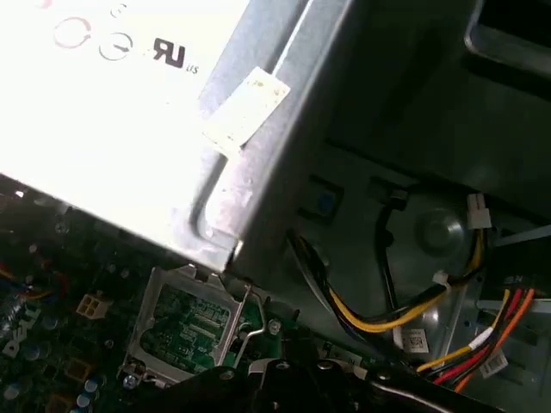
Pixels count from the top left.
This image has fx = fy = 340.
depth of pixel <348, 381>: 4 inches
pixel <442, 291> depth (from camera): 5 inches
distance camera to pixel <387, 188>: 8 inches
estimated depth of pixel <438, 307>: 8 inches
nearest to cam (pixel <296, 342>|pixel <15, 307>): pixel <296, 342>
